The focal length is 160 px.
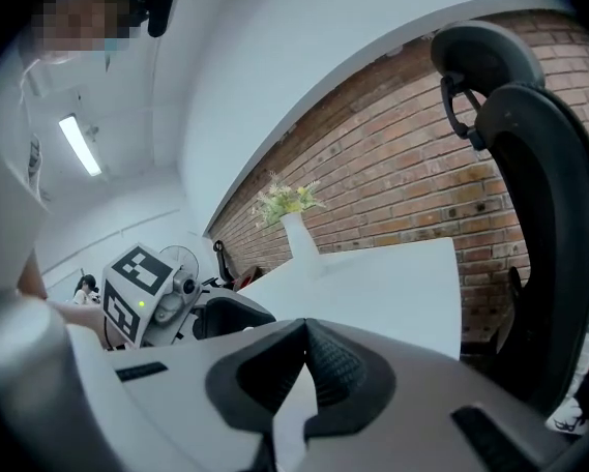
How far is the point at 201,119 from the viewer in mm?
1308

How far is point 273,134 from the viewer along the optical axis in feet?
2.499

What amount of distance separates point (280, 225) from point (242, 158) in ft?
1.780

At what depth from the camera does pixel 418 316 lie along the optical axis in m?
0.192

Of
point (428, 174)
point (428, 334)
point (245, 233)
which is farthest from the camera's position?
point (245, 233)

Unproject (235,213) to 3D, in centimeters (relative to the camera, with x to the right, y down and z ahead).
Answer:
(-66.7, -25.3, 171.9)

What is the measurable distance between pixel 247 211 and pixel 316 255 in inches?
44.73

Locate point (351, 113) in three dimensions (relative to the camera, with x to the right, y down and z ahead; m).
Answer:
(0.236, -0.532, 0.554)

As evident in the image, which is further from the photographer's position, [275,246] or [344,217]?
[275,246]

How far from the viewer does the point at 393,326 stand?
20.1 cm

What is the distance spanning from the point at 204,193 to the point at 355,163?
1.917m

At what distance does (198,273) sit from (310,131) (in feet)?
10.164

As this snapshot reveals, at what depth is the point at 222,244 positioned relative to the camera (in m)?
2.541

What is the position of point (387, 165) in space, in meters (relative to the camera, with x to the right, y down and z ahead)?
(0.367, -0.288, 0.537)

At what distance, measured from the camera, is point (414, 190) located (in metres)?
0.495

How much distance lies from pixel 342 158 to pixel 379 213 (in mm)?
304

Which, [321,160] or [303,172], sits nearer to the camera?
[321,160]

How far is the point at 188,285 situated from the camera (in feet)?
0.551

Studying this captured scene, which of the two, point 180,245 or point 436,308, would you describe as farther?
point 180,245

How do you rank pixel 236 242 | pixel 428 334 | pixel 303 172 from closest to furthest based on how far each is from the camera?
1. pixel 428 334
2. pixel 303 172
3. pixel 236 242

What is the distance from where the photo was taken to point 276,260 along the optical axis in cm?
140.5

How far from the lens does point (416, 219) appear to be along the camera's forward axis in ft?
1.714

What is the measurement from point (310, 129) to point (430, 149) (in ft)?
1.848
